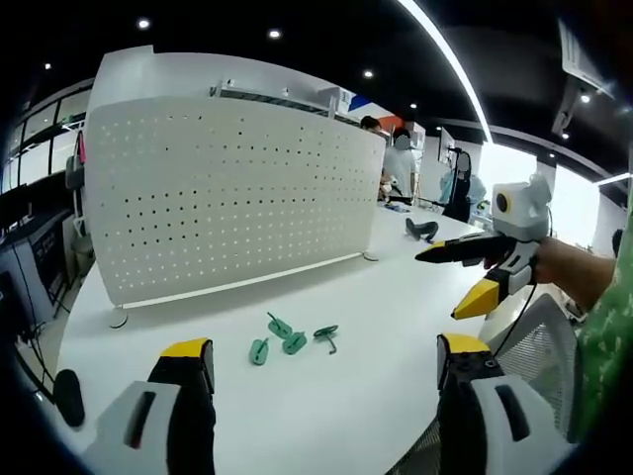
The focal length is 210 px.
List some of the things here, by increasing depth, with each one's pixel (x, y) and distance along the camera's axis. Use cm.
- green plastic hook: [258, 352]; 26.2 cm
- green plastic hook: [295, 342]; 29.2 cm
- white pegboard: [186, 195]; 29.2 cm
- green plastic hook: [276, 326]; 32.0 cm
- green plastic hook: [327, 332]; 32.1 cm
- black plastic object: [429, 229]; 93.0 cm

